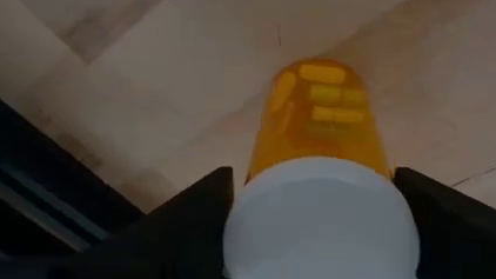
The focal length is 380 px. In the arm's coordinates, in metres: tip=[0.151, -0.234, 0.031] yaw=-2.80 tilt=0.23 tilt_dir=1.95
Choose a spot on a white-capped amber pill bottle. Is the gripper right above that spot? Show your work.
White-capped amber pill bottle: at (321, 198)
Where the gripper would land: (318, 186)
Offset right in the image ≈ -0.002 m
Offset up in the image ≈ 0.019 m, ignoring height (the point only appears below the landing spot because of the viewpoint)
Image right, in the arm's axes = (cos(yaw), sin(yaw)) = (cos(-2.80), sin(-2.80)) = (-0.942, -0.335)
Image up, in the arm's axes = (-sin(yaw), cos(yaw)) = (0.335, -0.942)
Move = offset right · image right + offset up · image up = -0.002 · (-0.942, -0.335) + 0.019 · (0.335, -0.942) = (0.008, -0.017) m
Goal = tip + move = (0.151, -0.234) + (0.008, -0.017) = (0.159, -0.251) m
Length of the move = √(0.008² + (-0.017)²) = 0.019 m
Lined up (within 0.02 m)? 0.019 < 0.02, so yes
